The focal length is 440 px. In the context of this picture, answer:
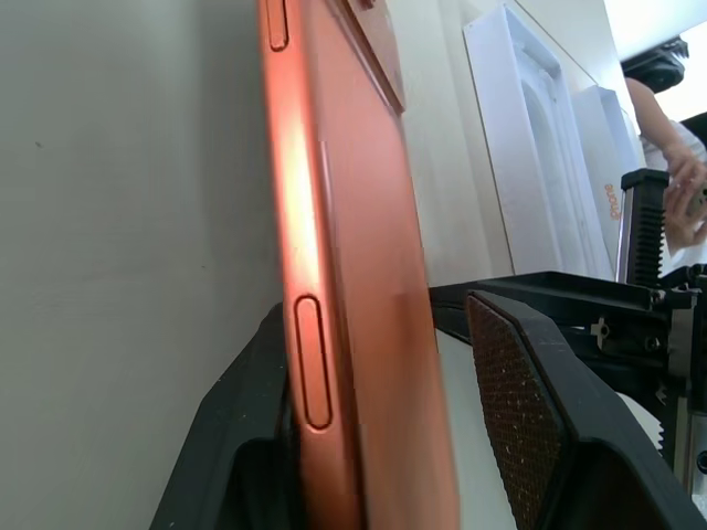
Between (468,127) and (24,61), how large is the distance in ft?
0.618

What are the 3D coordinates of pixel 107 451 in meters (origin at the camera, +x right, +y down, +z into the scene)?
(-0.043, 0.032, 0.075)

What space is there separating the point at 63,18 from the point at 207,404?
0.081 m

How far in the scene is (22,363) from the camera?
70 millimetres

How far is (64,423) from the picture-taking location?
0.072 m

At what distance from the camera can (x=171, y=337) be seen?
86 millimetres

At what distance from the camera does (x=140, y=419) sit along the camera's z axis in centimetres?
7.9

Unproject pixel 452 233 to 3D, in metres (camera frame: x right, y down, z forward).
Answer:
(0.042, -0.015, 0.188)

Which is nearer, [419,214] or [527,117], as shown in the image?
[419,214]

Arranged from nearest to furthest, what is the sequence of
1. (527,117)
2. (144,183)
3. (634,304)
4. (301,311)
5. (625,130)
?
1. (301,311)
2. (144,183)
3. (634,304)
4. (527,117)
5. (625,130)

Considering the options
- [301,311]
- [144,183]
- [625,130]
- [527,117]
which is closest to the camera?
[301,311]

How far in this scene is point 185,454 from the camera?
6.1cm

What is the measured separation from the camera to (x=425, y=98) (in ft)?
0.635

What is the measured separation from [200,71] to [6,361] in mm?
75

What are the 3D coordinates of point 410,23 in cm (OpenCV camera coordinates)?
(2.5, -11.1, 19.7)

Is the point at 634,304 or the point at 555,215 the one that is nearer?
the point at 634,304

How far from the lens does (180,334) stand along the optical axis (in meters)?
0.088

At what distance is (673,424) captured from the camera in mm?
132

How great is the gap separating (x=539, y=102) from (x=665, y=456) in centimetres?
23.0

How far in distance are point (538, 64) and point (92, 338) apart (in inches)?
12.45

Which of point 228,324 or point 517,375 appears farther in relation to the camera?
point 228,324

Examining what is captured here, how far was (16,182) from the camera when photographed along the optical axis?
7.4 cm
